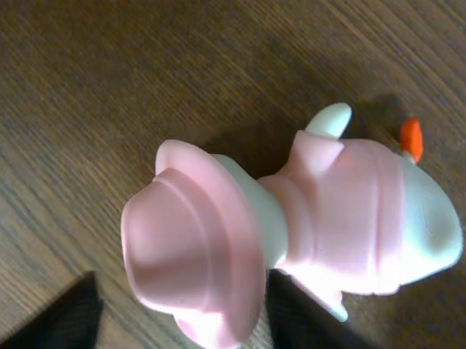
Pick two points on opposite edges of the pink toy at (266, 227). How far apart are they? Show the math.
Real span ≈ 9.7 cm
Endpoints: (124, 261), (439, 186)
Span in pixels = √((439 − 124)² + (261 − 186)²) = 324 px
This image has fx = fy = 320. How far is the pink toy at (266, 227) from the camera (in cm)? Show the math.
Depth = focal length × real span ÷ span in pixels = 320 × 9.7 ÷ 324 = 9.6 cm
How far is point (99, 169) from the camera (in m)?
0.139
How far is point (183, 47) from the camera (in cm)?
13.7
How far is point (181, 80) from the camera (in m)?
0.138
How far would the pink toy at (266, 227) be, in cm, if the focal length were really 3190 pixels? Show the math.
Depth = focal length × real span ÷ span in pixels = 3190 × 9.7 ÷ 324 = 95.5 cm
